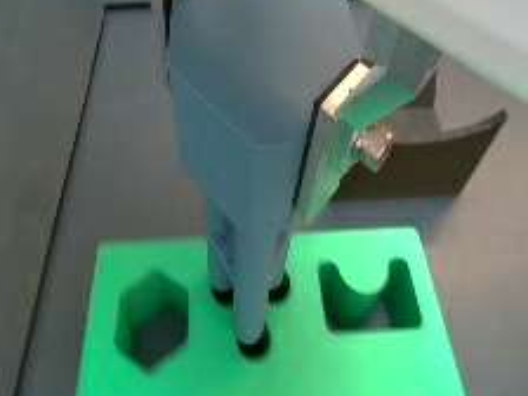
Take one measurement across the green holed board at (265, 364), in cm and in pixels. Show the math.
True size ≈ 22.7 cm
Edges: (81, 364), (453, 364)
Size in the image = 453 - 81 = 372 px
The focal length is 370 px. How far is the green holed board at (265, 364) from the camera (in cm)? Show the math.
Depth = focal length · true size / size in the image = 370 · 22.7 / 372 = 22.6 cm
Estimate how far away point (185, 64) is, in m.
0.13
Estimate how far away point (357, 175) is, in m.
0.31
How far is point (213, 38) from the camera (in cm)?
13.4
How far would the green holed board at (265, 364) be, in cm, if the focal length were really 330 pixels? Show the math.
Depth = focal length · true size / size in the image = 330 · 22.7 / 372 = 20.1 cm
